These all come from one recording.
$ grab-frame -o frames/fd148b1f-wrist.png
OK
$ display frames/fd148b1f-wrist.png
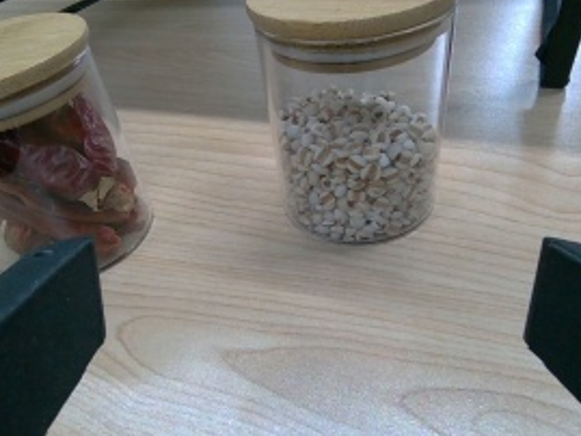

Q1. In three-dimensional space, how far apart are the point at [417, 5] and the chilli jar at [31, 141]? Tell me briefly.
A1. Around 5.2 in, point to point.

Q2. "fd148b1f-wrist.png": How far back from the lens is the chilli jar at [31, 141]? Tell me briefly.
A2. It's 6.3 in away.

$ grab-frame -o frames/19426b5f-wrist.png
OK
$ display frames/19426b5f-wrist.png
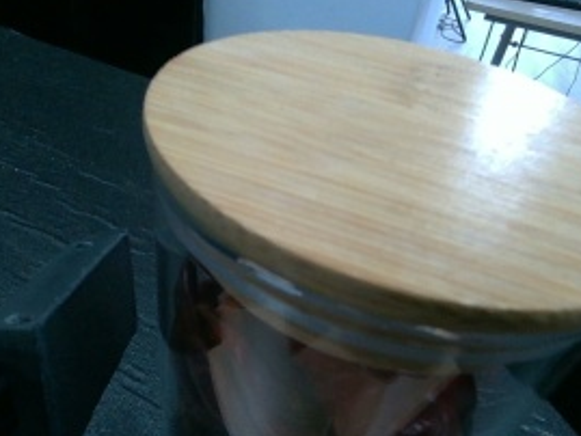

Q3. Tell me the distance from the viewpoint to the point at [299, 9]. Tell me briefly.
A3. Close to 57.1 in.

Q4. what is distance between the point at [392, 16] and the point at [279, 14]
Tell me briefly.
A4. Approximately 14.0 in.

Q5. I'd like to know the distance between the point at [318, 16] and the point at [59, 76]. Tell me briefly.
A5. Around 50.7 in, point to point.

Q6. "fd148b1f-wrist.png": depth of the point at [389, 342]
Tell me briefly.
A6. Depth: 6.3 in.

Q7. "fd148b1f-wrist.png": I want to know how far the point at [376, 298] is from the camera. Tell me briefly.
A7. The depth is 6.9 in.

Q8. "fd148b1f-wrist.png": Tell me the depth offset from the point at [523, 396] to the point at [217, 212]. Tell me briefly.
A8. It's 3.2 in deeper.

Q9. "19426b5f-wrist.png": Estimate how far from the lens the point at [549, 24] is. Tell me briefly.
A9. Approximately 42.5 in.

